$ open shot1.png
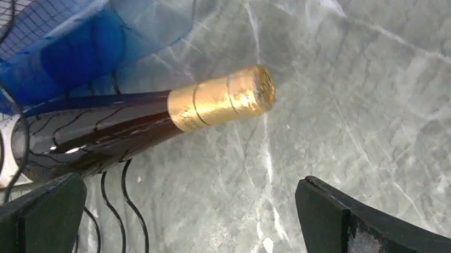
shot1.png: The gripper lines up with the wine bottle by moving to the left.
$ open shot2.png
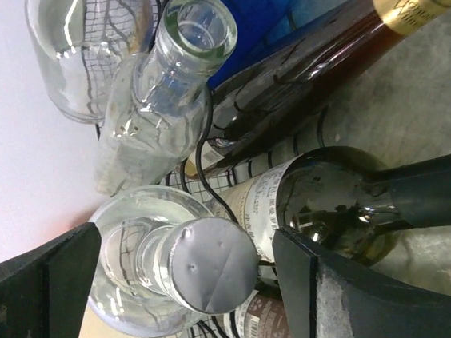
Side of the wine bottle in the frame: right.
